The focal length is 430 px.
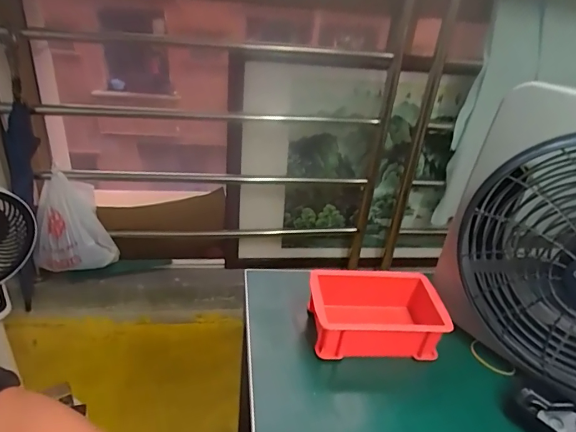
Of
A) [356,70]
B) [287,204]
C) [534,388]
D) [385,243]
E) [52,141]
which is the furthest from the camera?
[52,141]

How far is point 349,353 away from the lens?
0.484 metres

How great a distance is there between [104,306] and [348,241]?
0.953 metres

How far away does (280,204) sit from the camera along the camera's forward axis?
1.475 meters

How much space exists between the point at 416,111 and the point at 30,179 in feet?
4.183

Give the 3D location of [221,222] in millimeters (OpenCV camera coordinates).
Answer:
(-232, 24, 1515)

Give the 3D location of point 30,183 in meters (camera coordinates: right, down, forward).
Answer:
(-0.837, -0.106, 1.403)

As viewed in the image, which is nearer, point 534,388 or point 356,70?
point 534,388

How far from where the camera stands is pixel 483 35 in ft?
4.184

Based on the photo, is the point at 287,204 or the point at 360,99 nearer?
the point at 360,99

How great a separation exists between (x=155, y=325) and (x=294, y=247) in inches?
24.01

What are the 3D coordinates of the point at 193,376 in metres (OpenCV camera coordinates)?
(-0.331, 0.560, 1.514)

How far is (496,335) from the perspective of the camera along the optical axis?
1.620 ft

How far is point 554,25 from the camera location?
4.333ft

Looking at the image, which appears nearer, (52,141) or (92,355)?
(92,355)

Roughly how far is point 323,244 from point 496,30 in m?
0.904

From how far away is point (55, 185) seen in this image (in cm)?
142.8

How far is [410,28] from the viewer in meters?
1.231

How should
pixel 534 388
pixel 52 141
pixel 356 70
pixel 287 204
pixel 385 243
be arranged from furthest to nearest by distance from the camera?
pixel 52 141 → pixel 385 243 → pixel 287 204 → pixel 356 70 → pixel 534 388

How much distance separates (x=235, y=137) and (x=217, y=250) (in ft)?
1.545

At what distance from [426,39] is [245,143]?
0.628m

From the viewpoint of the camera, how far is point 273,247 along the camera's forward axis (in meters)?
1.652

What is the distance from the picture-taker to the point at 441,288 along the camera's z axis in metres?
0.536
